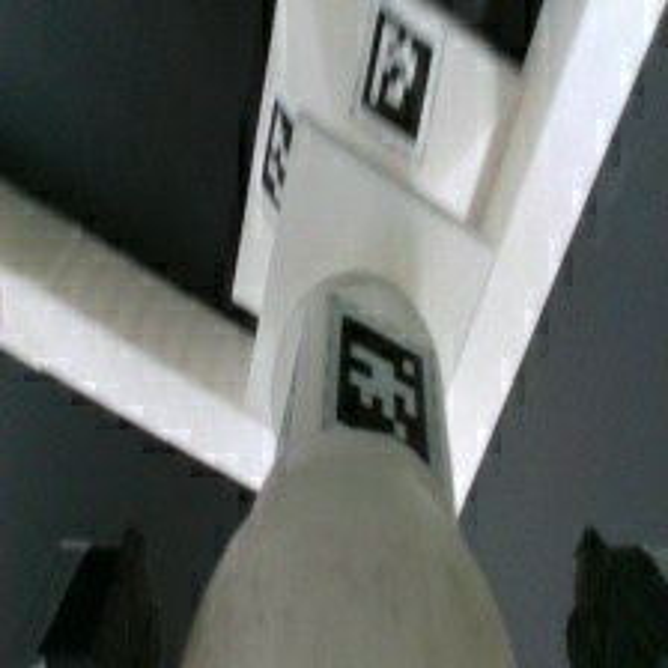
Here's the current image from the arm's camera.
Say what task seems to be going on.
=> Assembling white parts
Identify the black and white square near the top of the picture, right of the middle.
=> It is a printed square marker, like a fiducial tag.
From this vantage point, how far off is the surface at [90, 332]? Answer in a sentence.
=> The surface at [90, 332] sits about 18.3cm away.
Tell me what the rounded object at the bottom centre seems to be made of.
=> Pale, off-white plastic
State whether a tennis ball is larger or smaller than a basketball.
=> A tennis ball is smaller than a basketball.
